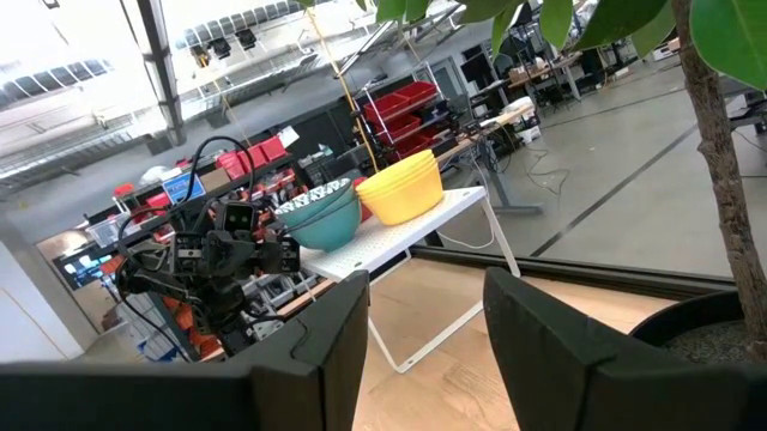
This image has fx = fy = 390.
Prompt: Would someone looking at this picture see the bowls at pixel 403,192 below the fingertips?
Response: Nope.

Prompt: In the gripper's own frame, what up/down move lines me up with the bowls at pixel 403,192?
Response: Down 8.7 centimeters.

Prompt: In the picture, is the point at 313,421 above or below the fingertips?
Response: Below.

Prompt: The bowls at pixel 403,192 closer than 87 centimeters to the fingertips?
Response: Yep.

